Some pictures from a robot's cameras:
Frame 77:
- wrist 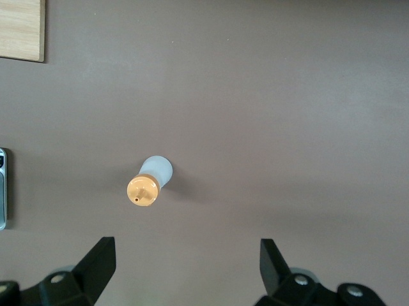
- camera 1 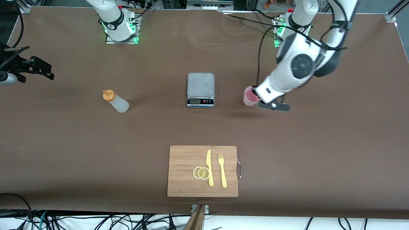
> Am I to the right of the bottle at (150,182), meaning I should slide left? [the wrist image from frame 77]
Yes.
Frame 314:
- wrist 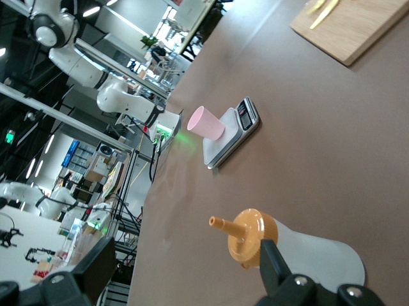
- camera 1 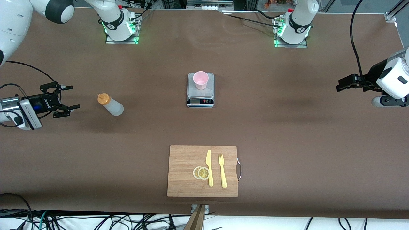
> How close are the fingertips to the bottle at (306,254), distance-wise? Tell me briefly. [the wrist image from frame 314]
Looks like 17.4 cm.
